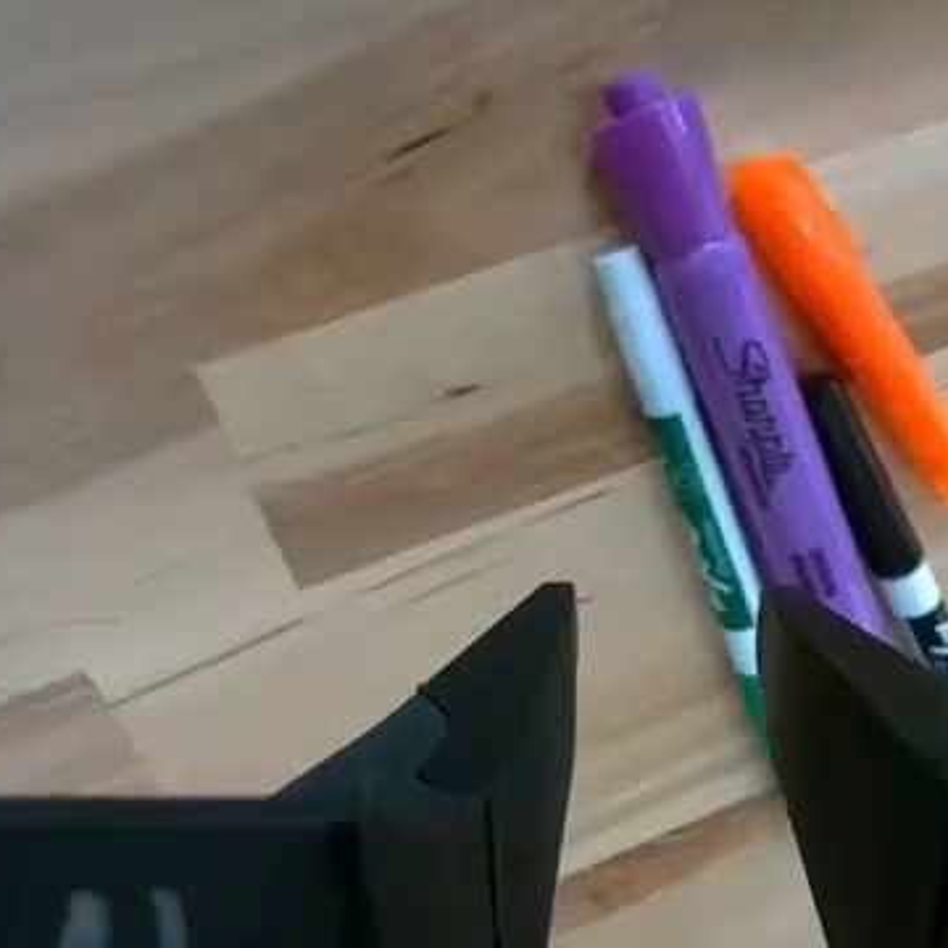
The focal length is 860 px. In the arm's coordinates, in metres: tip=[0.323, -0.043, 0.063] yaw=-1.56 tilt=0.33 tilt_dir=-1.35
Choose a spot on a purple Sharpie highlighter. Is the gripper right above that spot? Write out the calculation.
Purple Sharpie highlighter: at (733, 396)
Where the gripper would land: (557, 499)
Offset right in the image ~ 0.029 m
Offset up in the image ~ 0.021 m
Image right, in the arm's axes = (cos(yaw), sin(yaw)) = (cos(-1.56), sin(-1.56)) = (0.011, -1.000)
Image up, in the arm's axes = (-sin(yaw), cos(yaw)) = (1.000, 0.011)
Move = offset right * image right + offset up * image up = 0.029 * (0.011, -1.000) + 0.021 * (1.000, 0.011) = (0.021, -0.029) m
Goal = tip + move = (0.323, -0.043) + (0.021, -0.029) = (0.344, -0.072) m
Distance to move = sqrt(0.021**2 + (-0.029)**2) = 0.036 m
Lined up (within 0.02 m)? 0.036 >= 0.02, so no
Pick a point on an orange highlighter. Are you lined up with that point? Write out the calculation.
Orange highlighter: at (851, 322)
Where the gripper would land: (557, 499)
Offset right in the image ~ 0.055 m
Offset up in the image ~ 0.032 m
Image right, in the arm's axes = (cos(yaw), sin(yaw)) = (cos(-1.56), sin(-1.56)) = (0.011, -1.000)
Image up, in the arm's axes = (-sin(yaw), cos(yaw)) = (1.000, 0.011)
Move = offset right * image right + offset up * image up = 0.055 * (0.011, -1.000) + 0.032 * (1.000, 0.011) = (0.033, -0.055) m
Goal = tip + move = (0.323, -0.043) + (0.033, -0.055) = (0.356, -0.098) m
Distance to move = sqrt(0.033**2 + (-0.055)**2) = 0.064 m
Lined up (within 0.02 m)? 0.064 >= 0.02, so no
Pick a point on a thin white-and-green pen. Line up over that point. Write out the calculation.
Thin white-and-green pen: at (683, 488)
Where the gripper would land: (557, 499)
Offset right in the image ~ 0.024 m
Offset up in the image ~ 0.002 m
Image right, in the arm's axes = (cos(yaw), sin(yaw)) = (cos(-1.56), sin(-1.56)) = (0.011, -1.000)
Image up, in the arm's axes = (-sin(yaw), cos(yaw)) = (1.000, 0.011)
Move = offset right * image right + offset up * image up = 0.024 * (0.011, -1.000) + 0.002 * (1.000, 0.011) = (0.002, -0.024) m
Goal = tip + move = (0.323, -0.043) + (0.002, -0.024) = (0.325, -0.067) m
Distance to move = sqrt(0.002**2 + (-0.024)**2) = 0.024 m
Lined up before the move (within 0.02 m)? 0.024 >= 0.02, so no
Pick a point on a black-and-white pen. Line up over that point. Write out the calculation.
Black-and-white pen: at (886, 551)
Where the gripper would land: (557, 499)
Offset right in the image ~ 0.067 m
Offset up in the image ~ -0.015 m
Image right, in the arm's axes = (cos(yaw), sin(yaw)) = (cos(-1.56), sin(-1.56)) = (0.011, -1.000)
Image up, in the arm's axes = (-sin(yaw), cos(yaw)) = (1.000, 0.011)
Move = offset right * image right + offset up * image up = 0.067 * (0.011, -1.000) + (-0.015) * (1.000, 0.011) = (-0.014, -0.067) m
Goal = tip + move = (0.323, -0.043) + (-0.014, -0.067) = (0.309, -0.110) m
Distance to move = sqrt((-0.014)**2 + (-0.067)**2) = 0.068 m
Lined up before the move (within 0.02 m)? 0.068 >= 0.02, so no
